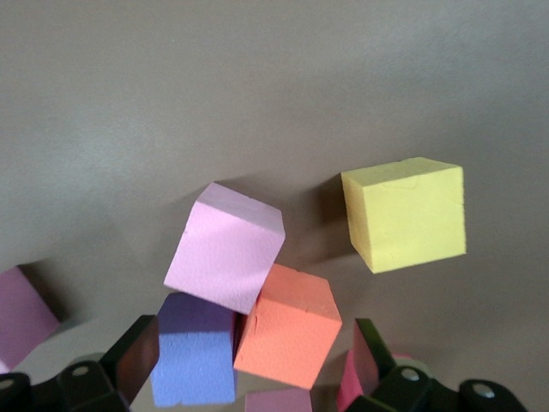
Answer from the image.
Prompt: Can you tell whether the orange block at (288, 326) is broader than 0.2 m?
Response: no

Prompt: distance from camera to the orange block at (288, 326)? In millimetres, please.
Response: 226 mm

